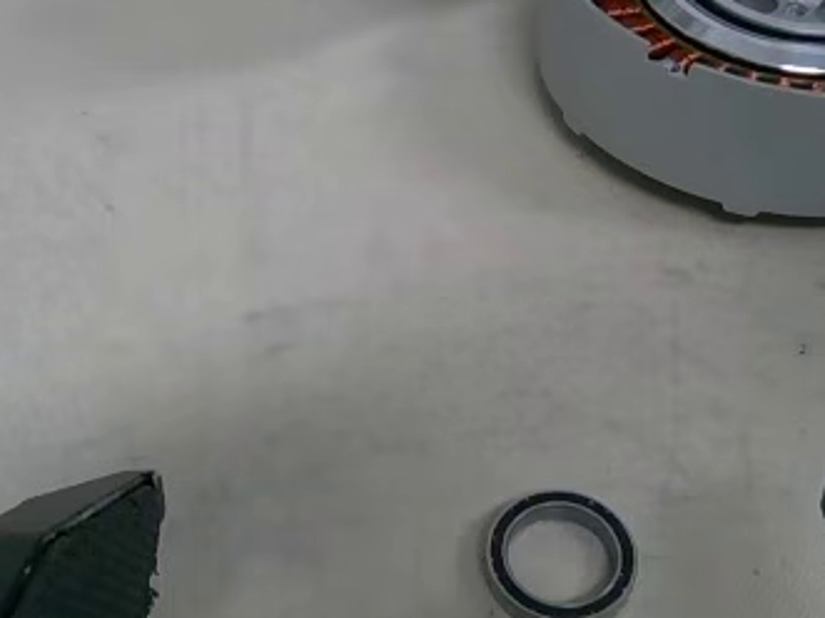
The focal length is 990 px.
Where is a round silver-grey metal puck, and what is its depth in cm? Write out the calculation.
Pixel: (572, 616)
Endpoints: (484, 563), (634, 563)
Size in the image = 634 - 484 = 150 px
Real size ≈ 1.9 cm
Distance = focal length · real size / size in the image = 990 · 1.9 / 150 = 12.5 cm
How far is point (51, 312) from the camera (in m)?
0.153
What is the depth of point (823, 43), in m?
0.161
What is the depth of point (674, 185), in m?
0.162
